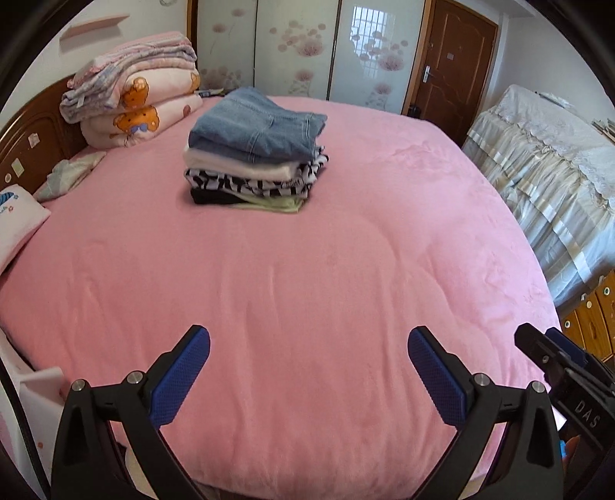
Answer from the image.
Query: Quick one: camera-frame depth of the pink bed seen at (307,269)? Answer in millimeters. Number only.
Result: 403
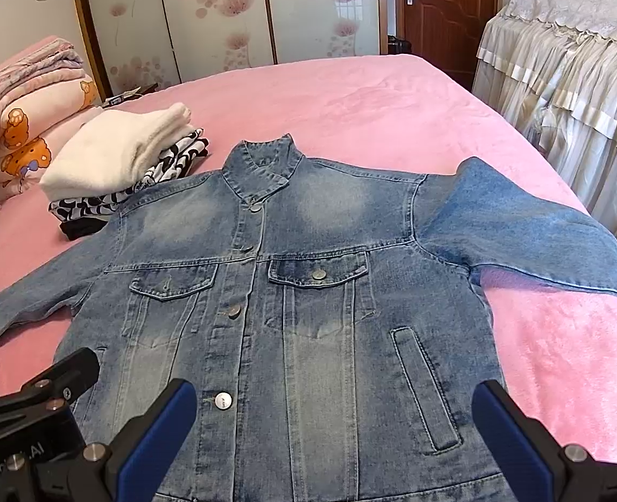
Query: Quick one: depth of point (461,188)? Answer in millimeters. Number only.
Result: 420
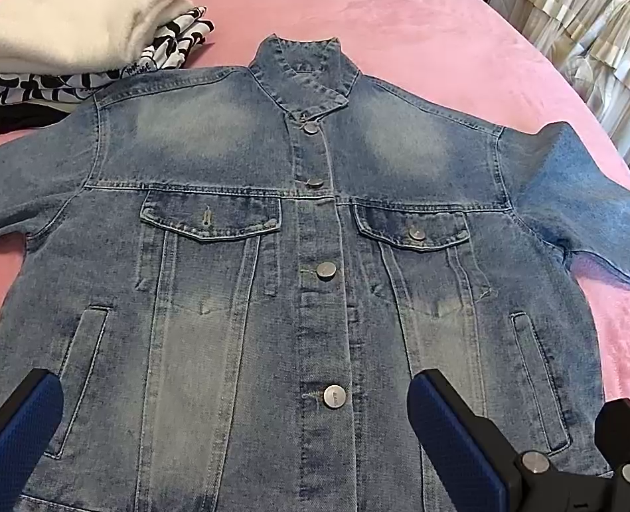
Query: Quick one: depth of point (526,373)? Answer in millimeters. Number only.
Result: 308
